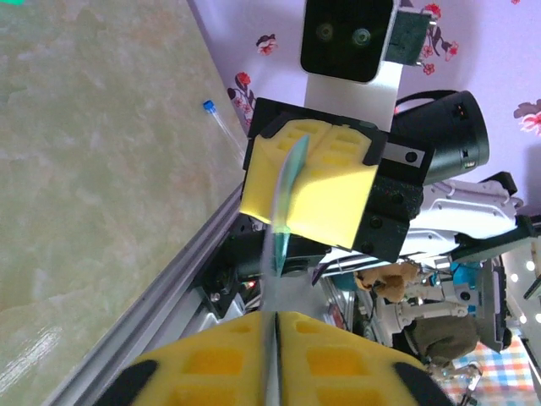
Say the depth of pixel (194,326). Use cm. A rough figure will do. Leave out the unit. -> 41
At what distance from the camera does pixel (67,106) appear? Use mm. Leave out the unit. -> 322
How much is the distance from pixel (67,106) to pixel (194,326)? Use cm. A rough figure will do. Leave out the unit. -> 28
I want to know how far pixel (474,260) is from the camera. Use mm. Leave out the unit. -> 468
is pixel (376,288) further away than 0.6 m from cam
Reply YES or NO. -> YES
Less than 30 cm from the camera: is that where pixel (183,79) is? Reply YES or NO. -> NO
